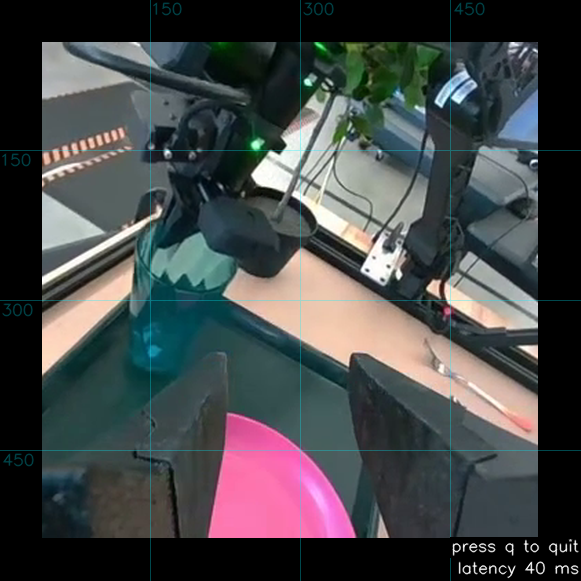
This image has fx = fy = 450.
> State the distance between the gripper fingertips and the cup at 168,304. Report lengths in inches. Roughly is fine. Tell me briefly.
approx 13 inches
